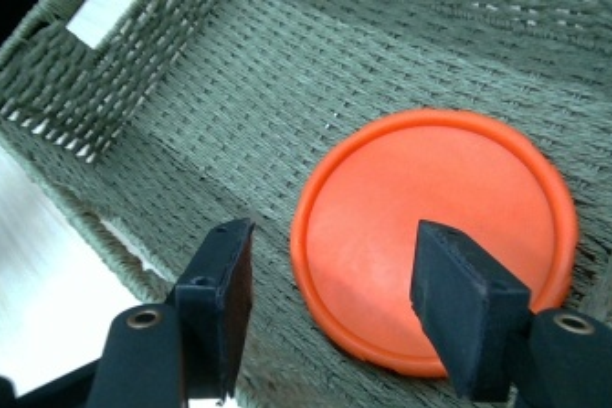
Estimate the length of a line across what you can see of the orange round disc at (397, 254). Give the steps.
Actual size ≈ 14.6 cm
Edges: (310, 308), (548, 162)
Size in pixels = √((548 − 310)² + (308 − 162)²) = 279 px
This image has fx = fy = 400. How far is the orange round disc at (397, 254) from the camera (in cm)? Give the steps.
Depth = focal length × actual size ÷ size in pixels = 400 × 14.6 ÷ 279 = 20.9 cm
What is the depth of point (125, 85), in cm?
35.5
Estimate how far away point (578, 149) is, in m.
0.219
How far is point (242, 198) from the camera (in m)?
0.298
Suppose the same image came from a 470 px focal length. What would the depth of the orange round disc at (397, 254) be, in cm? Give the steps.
Depth = focal length × actual size ÷ size in pixels = 470 × 14.6 ÷ 279 = 24.6 cm
